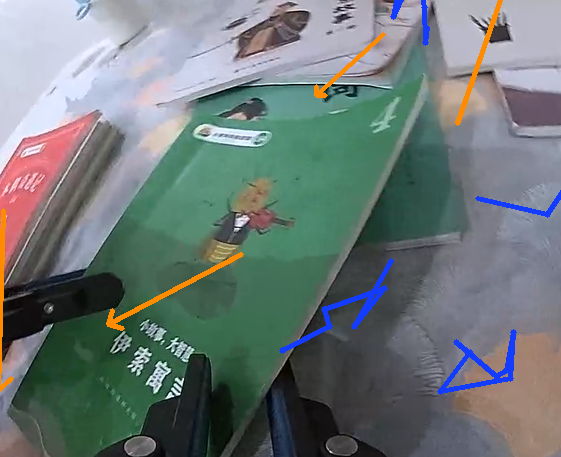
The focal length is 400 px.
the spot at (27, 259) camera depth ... 0.26 m
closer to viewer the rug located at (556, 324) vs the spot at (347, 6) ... the rug located at (556, 324)
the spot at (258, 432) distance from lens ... 0.14 m
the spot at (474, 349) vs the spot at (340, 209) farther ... the spot at (340, 209)
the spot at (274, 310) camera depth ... 0.13 m
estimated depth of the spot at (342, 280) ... 0.16 m
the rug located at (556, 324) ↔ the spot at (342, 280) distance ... 0.08 m
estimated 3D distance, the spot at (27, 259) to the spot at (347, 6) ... 0.31 m
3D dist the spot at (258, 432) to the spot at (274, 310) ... 0.05 m
